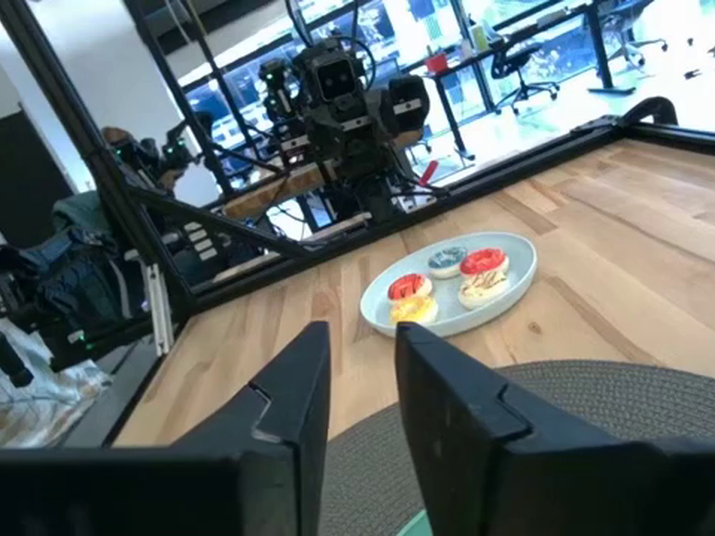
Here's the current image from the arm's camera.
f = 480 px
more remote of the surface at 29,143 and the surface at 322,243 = the surface at 29,143
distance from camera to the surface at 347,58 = 57.4 cm
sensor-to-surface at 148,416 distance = 54.2 cm
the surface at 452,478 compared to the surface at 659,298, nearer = the surface at 452,478
